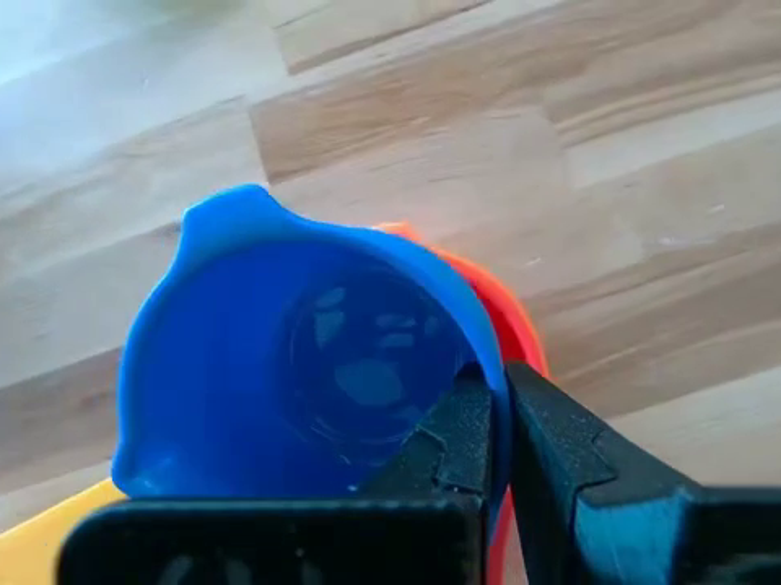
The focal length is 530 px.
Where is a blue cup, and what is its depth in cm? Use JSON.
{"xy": [309, 330], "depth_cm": 13.2}
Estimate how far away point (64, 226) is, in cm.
23.2
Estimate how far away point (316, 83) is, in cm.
22.5
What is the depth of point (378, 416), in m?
0.13
